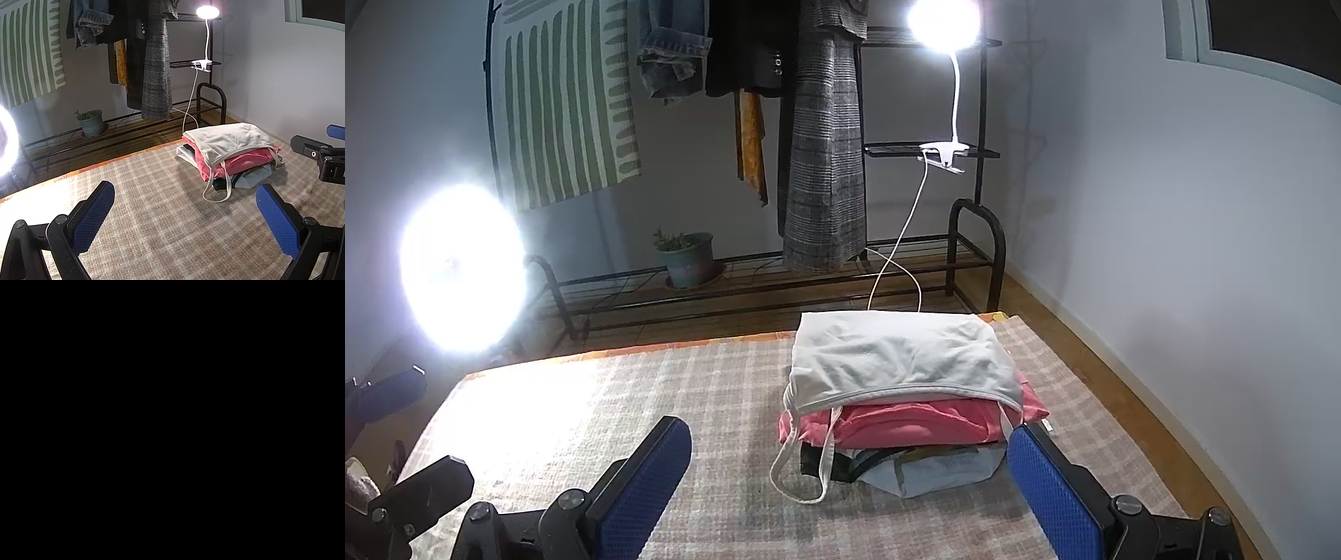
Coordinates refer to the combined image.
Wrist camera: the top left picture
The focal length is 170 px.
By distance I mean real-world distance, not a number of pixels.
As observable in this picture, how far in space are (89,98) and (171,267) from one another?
4.563 feet

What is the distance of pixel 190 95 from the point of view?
5.718 feet

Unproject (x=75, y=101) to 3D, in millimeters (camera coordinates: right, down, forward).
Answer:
(-820, -316, 1254)

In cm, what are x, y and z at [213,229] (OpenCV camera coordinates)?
(8.6, 19.1, 32.3)

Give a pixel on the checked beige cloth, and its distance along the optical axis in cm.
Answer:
[155, 237], 31.5 cm

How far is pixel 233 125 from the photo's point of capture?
535 millimetres

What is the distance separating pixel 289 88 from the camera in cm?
89.2

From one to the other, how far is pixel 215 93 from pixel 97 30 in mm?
1293

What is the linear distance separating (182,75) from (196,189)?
4.589ft

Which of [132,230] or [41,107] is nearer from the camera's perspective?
[132,230]

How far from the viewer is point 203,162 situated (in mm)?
410

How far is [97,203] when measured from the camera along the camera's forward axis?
0.08 metres

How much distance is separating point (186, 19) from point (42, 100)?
4.084 feet

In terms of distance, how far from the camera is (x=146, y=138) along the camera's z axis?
128.7 centimetres

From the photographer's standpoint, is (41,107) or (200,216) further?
(41,107)

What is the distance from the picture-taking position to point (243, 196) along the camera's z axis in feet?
1.27

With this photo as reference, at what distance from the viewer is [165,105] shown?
0.78 metres

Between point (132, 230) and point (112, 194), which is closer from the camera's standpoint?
point (112, 194)
